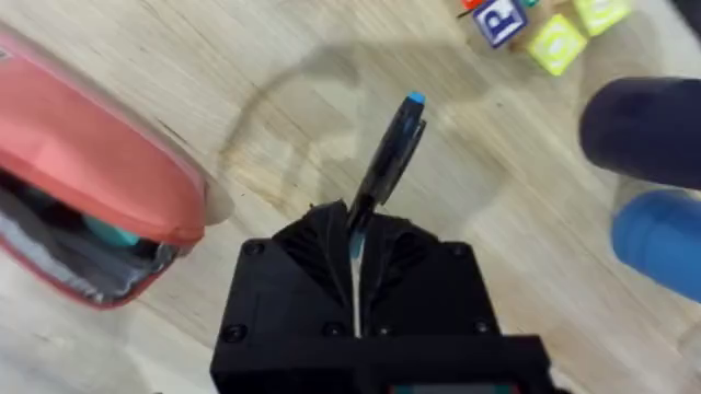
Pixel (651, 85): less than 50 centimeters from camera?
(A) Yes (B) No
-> A
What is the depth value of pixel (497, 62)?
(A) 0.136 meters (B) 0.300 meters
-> B
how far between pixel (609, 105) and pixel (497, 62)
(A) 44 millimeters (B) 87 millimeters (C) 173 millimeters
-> B
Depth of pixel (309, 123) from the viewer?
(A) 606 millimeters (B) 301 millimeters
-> B
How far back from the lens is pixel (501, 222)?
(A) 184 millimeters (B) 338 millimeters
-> B
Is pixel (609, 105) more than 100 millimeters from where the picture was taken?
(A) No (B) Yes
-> B
